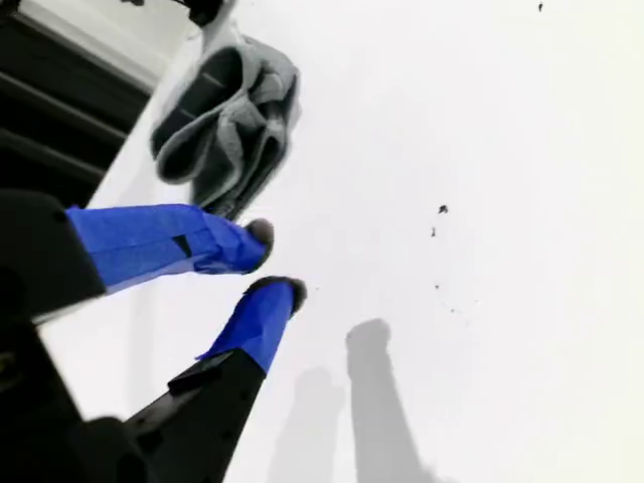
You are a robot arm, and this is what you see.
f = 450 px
(1) Answer this for the image: the spot at pixel [501, 109] closer to the camera than the spot at pixel [271, 183]?
A: No B: Yes
Solution: B
(2) What's farther from the viewpoint: the spot at pixel [449, 73] or the spot at pixel [283, 221]?
A: the spot at pixel [449, 73] B: the spot at pixel [283, 221]
Solution: B
(3) For the log: distance between the spot at pixel [544, 53] and the spot at pixel [449, 73]?
A: 0.14 meters B: 0.03 meters C: 0.07 meters D: 0.29 meters
Solution: B
